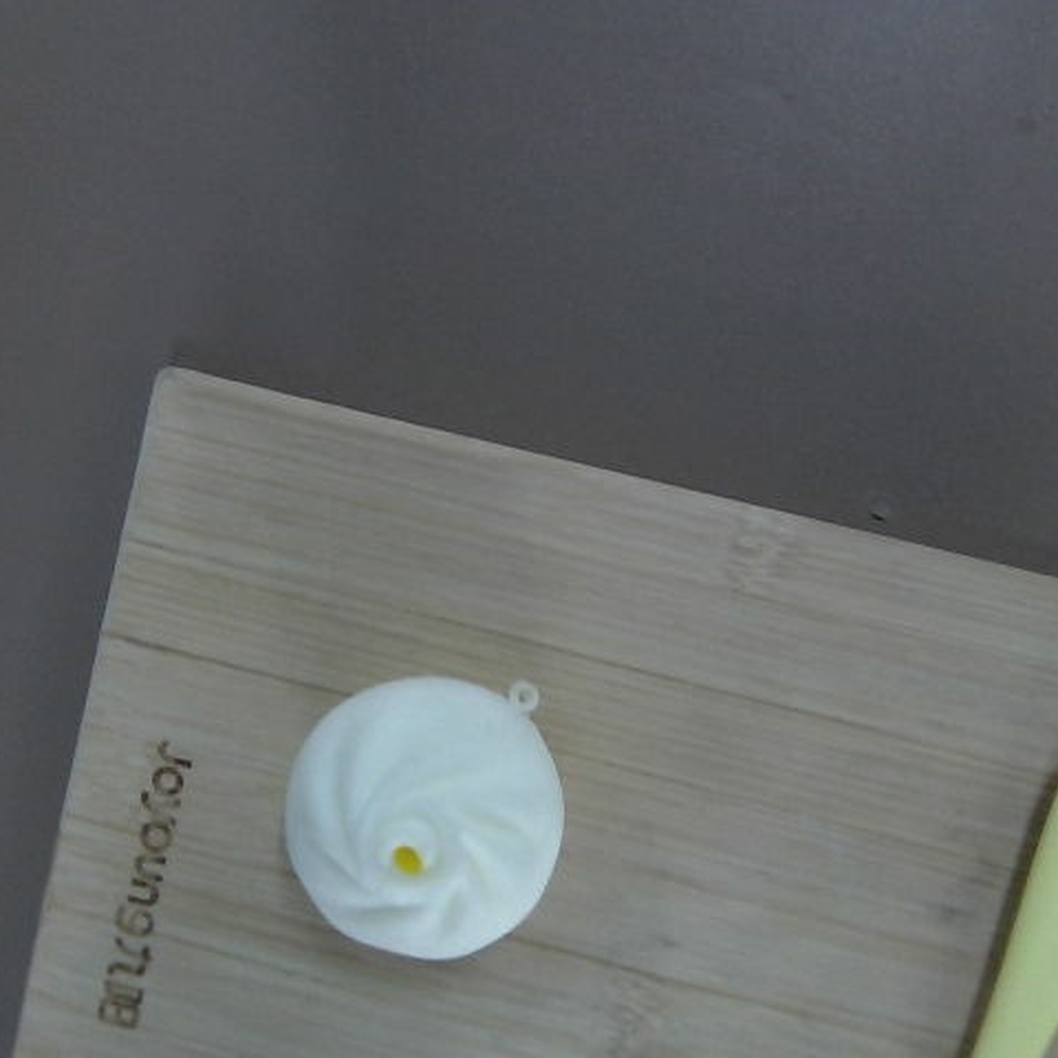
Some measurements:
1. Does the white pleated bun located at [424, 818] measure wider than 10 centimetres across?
No.
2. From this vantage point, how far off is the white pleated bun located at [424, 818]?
7.9 inches.
